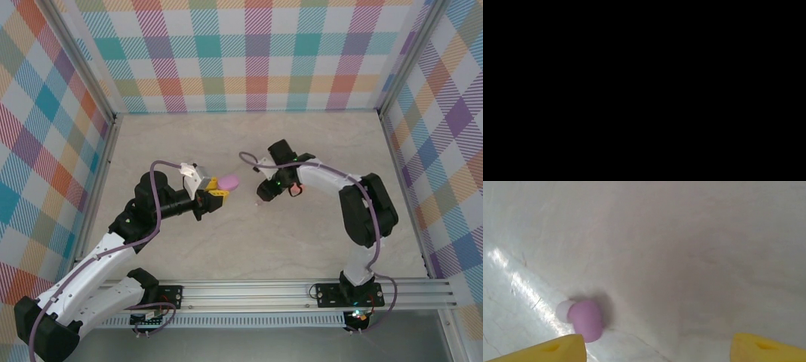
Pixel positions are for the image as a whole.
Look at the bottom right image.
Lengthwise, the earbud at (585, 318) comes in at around 3 cm.
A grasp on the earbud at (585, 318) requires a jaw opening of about 2 cm.
